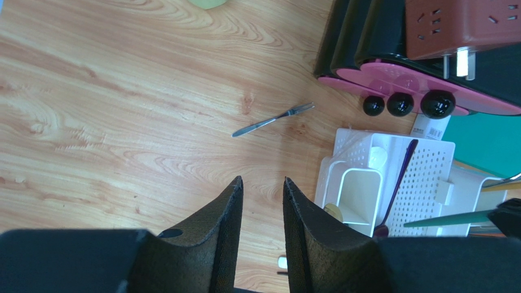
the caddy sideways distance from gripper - 22 cm to the right
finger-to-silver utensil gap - 26 cm
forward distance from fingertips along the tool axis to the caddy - 12 cm
